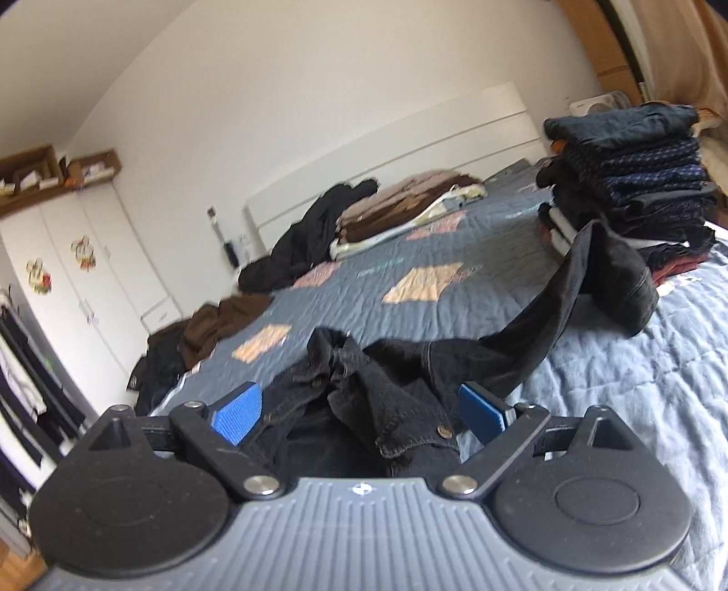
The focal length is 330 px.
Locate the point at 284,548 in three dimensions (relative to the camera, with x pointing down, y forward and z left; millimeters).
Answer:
(36, 40, 11)

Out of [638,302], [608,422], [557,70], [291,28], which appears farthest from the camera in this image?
[291,28]

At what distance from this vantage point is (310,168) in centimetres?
176.0

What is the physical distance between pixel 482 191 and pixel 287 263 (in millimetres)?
952

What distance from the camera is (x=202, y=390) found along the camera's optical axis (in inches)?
34.58

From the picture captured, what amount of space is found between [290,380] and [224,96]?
196.0 centimetres

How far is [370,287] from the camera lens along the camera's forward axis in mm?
998

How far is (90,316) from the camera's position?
1.713 m

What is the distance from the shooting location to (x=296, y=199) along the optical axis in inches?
72.59

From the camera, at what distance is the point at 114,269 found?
1996 millimetres

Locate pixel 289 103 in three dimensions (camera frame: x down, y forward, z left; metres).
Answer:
(-1.177, 1.671, 0.413)

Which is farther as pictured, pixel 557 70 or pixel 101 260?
pixel 101 260

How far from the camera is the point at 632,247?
33.6 cm

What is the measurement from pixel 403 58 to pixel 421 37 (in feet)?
0.548

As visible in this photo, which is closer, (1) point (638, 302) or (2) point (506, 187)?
(1) point (638, 302)

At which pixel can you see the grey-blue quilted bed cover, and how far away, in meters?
(614,391), 0.292 meters

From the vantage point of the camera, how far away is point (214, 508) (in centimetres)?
4.6

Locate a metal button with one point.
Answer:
(442, 429)

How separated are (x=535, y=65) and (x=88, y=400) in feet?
10.575
